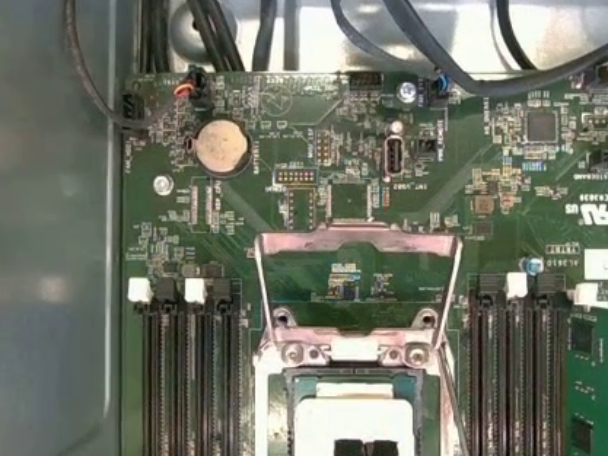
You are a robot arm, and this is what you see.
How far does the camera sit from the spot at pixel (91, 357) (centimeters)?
20.7 cm
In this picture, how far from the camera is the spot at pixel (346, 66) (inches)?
9.4 in
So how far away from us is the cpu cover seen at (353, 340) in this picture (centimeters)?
20.7 cm
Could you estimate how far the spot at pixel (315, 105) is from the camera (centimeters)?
22.5 cm
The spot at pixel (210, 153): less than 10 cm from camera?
no
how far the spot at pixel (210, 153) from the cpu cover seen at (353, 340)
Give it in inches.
3.4 in
